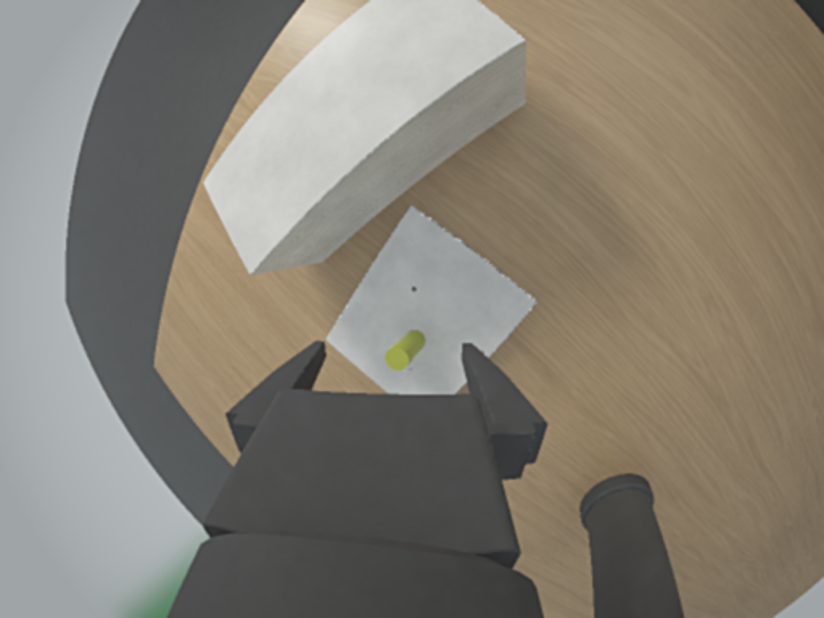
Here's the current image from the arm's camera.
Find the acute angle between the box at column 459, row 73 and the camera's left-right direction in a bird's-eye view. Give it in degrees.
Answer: 36°.
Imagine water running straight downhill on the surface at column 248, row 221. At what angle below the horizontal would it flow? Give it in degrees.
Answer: 0°.
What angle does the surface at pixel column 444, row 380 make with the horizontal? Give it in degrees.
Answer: 0°.
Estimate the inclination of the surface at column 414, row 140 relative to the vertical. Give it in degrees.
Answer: 0°.
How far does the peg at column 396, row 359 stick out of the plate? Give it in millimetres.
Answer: 49 mm.
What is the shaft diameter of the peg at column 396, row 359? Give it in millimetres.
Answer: 20 mm.
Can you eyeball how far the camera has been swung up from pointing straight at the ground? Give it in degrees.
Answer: 22°.
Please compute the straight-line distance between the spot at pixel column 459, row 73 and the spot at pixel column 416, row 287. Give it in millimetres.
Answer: 184 mm.
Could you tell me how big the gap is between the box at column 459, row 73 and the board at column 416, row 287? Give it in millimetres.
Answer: 17 mm.
